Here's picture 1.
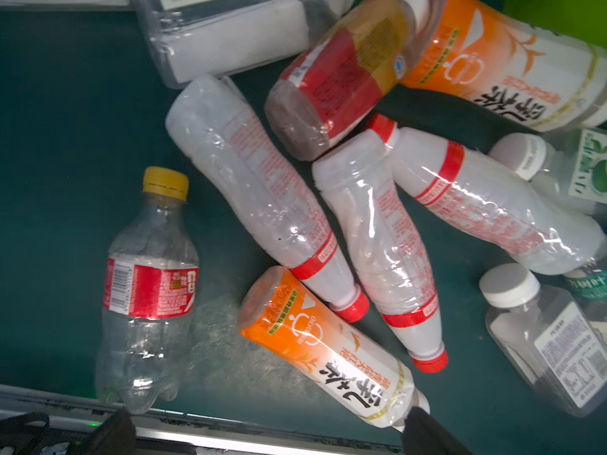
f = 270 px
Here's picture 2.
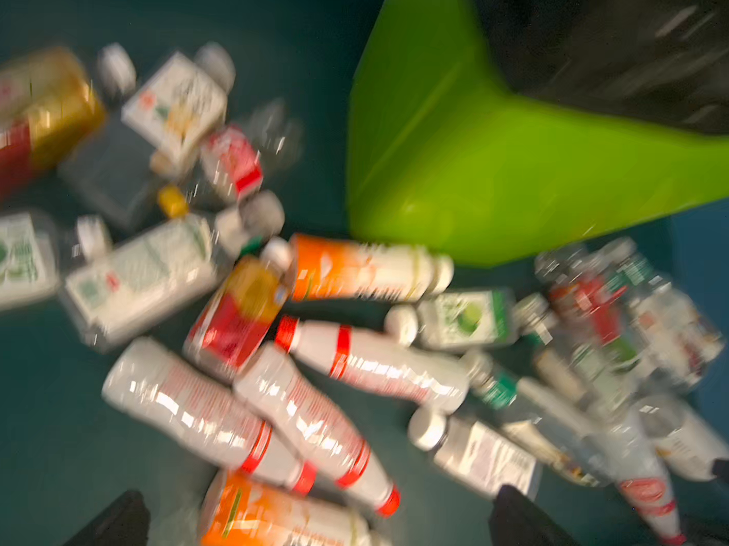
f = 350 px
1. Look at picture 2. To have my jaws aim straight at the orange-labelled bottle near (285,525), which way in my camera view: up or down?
The gripper should go down.
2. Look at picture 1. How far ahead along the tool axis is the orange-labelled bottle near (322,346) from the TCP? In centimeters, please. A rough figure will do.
The orange-labelled bottle near (322,346) is 9 cm ahead.
